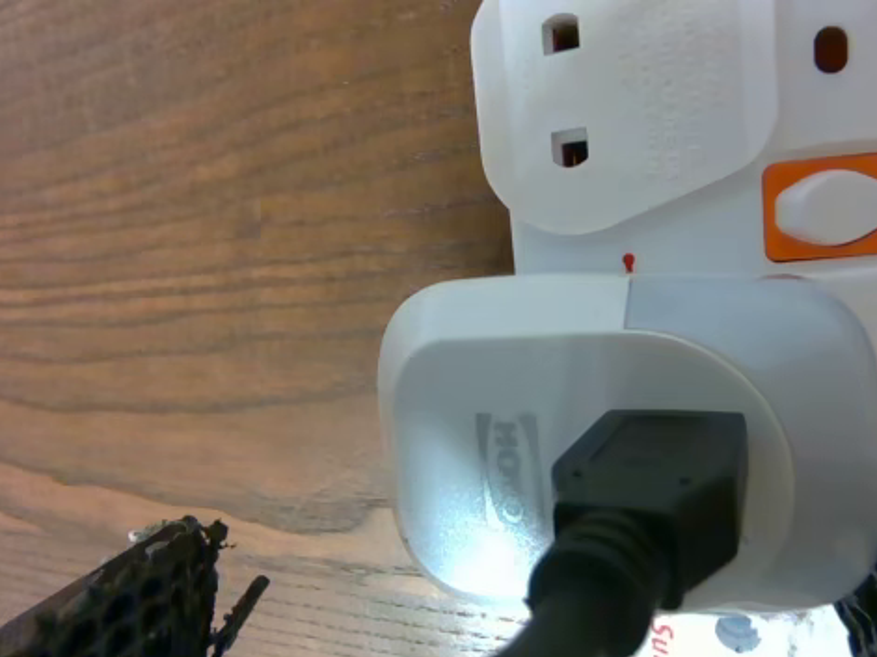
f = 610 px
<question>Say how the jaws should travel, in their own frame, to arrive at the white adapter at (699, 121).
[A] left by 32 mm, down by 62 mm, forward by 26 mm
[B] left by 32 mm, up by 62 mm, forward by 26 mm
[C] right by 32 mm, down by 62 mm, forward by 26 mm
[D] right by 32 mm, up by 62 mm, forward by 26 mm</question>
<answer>[D]</answer>
